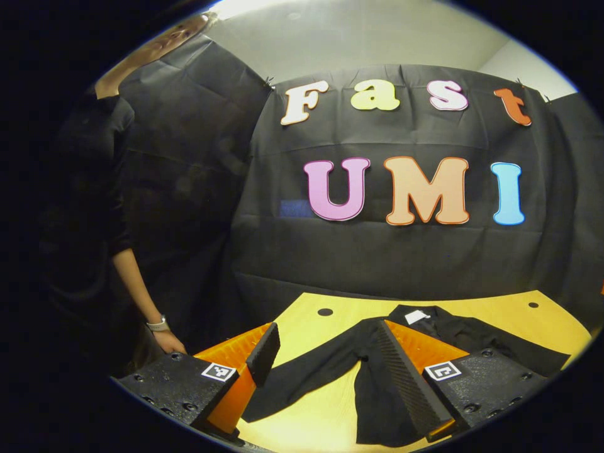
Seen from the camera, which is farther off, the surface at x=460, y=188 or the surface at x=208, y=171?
The surface at x=208, y=171.
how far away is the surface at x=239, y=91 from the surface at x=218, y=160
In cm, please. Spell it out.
Fifty-one centimetres.
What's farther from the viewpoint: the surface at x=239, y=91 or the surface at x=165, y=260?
The surface at x=239, y=91.
